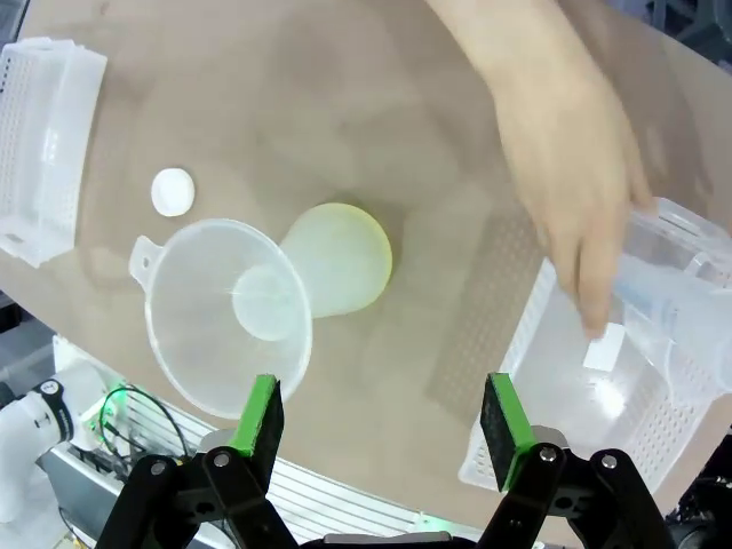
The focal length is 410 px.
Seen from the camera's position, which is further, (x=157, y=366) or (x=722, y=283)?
(x=157, y=366)

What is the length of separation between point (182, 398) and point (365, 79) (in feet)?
1.437

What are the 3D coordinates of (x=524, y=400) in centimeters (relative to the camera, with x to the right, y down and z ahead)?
(16.0, 12.6, 39.5)

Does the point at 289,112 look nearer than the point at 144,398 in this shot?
Yes

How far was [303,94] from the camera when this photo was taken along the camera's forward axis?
0.370 meters

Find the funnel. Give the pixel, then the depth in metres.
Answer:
(230,315), 0.241 metres

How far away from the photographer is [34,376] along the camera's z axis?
191.5 cm

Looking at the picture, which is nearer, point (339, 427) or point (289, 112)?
point (289, 112)

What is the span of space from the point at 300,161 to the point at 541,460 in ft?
1.159

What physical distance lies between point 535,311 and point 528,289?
0.195 feet

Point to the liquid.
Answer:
(340, 273)

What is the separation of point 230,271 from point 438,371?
251 mm

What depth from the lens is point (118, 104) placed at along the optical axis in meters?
0.412

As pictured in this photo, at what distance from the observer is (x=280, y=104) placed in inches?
14.82

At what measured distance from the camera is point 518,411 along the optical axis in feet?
0.370

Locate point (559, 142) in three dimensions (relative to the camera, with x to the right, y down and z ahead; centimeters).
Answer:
(10.6, -7.6, 20.5)

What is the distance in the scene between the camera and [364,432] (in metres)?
0.441

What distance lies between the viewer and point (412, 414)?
1.389 ft

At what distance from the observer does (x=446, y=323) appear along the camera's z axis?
1.291 feet
